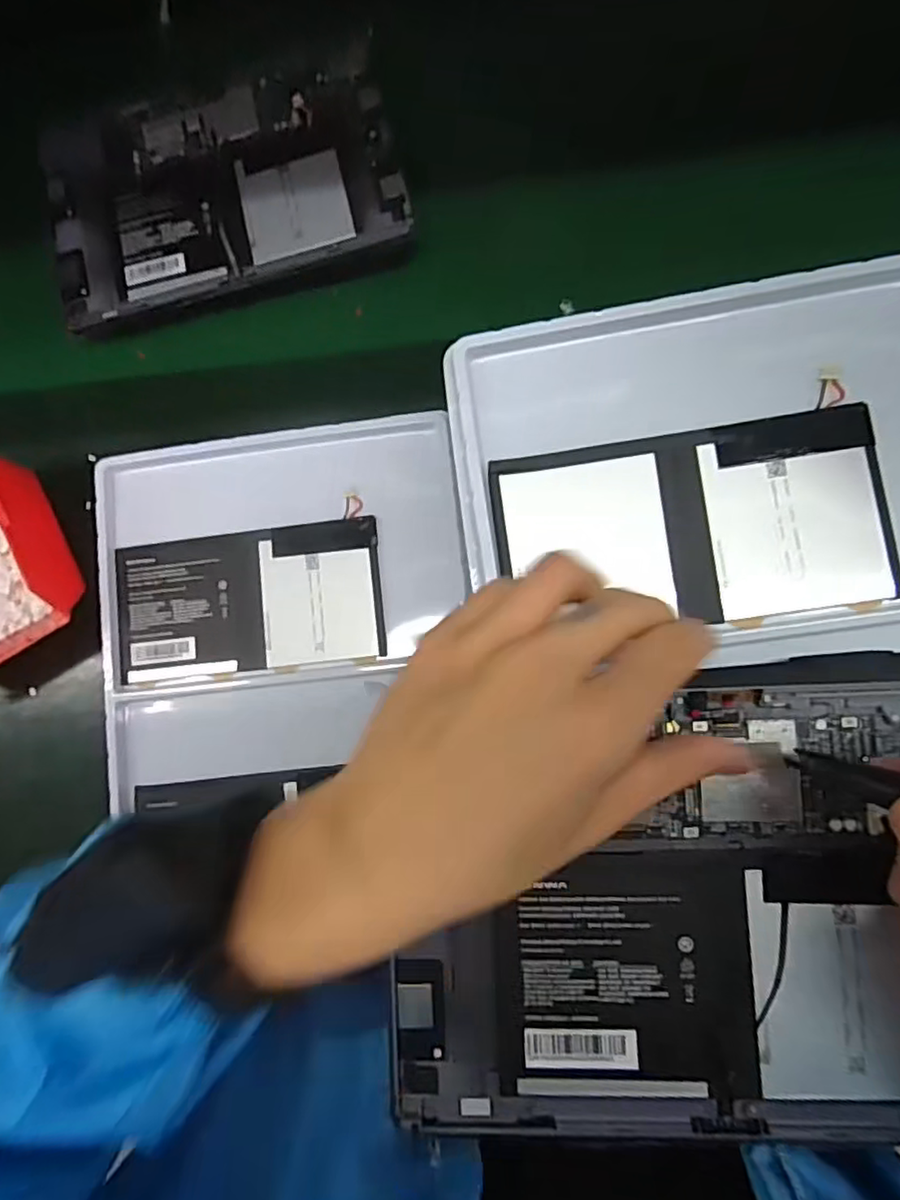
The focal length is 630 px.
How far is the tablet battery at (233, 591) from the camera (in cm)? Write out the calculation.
Edges: (118, 619), (381, 587)
True size: about 17.4 cm
Size in pixels = sqrt((381 - 118)^2 + (619 - 587)^2) = 265 px
Distance from the camera = focal length * true size / size in pixels = 630 * 17.4 / 265 = 41.4 cm
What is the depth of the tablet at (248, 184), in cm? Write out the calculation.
Edges: (50, 230), (394, 140)
True size: about 25.3 cm
Size in pixels = sqrt((394 - 50)^2 + (230 - 140)^2) = 356 px
Distance from the camera = focal length * true size / size in pixels = 630 * 25.3 / 356 = 44.8 cm
